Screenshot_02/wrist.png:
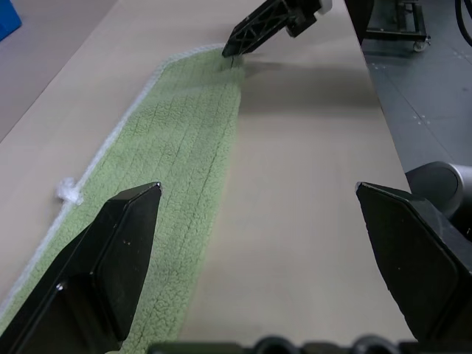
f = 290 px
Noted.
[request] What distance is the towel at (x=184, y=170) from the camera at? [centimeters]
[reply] Approx. 23.7 cm.
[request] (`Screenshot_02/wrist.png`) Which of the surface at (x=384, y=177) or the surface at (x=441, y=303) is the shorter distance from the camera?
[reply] The surface at (x=441, y=303).
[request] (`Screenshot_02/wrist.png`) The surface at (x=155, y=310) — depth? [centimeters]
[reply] Approx. 16.8 cm.
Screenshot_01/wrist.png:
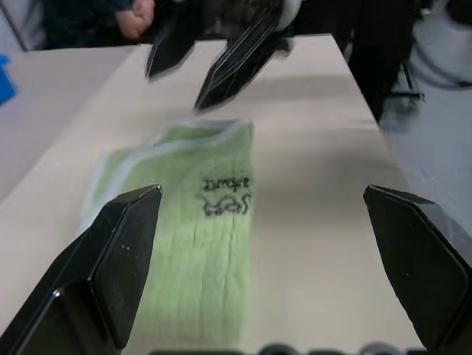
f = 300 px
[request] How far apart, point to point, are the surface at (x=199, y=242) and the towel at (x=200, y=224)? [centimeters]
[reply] Approx. 1.7 cm.
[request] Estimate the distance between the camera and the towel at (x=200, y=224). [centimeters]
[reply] Approx. 23.8 cm.
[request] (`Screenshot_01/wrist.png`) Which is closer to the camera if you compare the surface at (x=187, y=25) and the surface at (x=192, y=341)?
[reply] The surface at (x=192, y=341).
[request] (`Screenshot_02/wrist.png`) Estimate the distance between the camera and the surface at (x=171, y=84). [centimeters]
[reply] Approx. 30.6 cm.
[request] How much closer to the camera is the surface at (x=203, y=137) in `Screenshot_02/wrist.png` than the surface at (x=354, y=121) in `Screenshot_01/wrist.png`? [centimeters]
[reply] 8.1 cm.
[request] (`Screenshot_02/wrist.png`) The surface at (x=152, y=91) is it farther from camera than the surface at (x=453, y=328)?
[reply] Yes.
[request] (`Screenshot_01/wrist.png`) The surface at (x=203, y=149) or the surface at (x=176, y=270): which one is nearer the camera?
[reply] The surface at (x=176, y=270).
